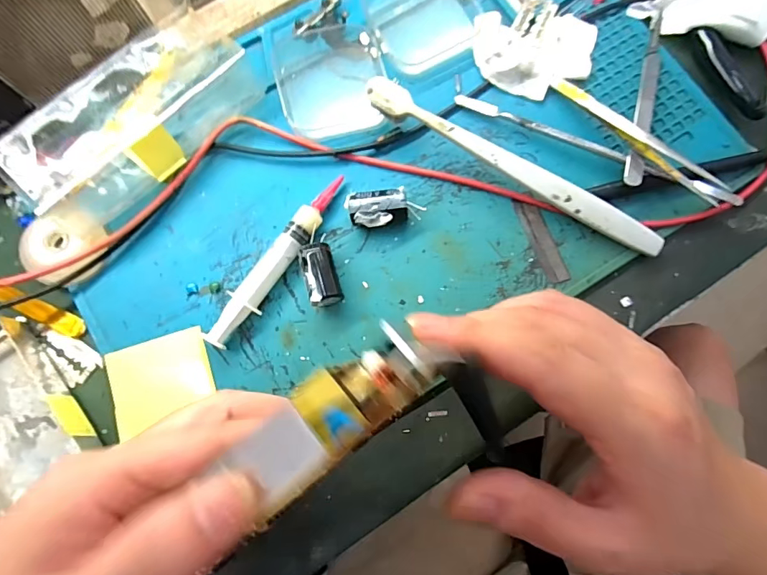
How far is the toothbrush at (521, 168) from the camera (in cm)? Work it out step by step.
Opposite edges: (366, 86), (660, 252)
Real size across the view ~ 18.9 cm
Apparent size = sqrt((660 - 366)**2 + (252 - 86)**2) = 338 px
Focal length ~ 450 px
Distance from the camera = focal length * real size / apparent size = 450 * 18.9 / 338 = 25.2 cm
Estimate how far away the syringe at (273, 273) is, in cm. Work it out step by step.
Opposite edges: (344, 177), (210, 344)
Real size across the view ~ 11.8 cm
Apparent size = sqrt((344 - 210)**2 + (344 - 177)**2) = 214 px
Distance from the camera = focal length * real size / apparent size = 450 * 11.8 / 214 = 24.8 cm
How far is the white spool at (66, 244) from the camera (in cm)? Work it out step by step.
Opposite edges: (19, 238), (107, 238)
Real size across the view ~ 4.8 cm
Apparent size = 107 - 19 = 88 px
Distance from the camera = focal length * real size / apparent size = 450 * 4.8 / 88 = 24.5 cm
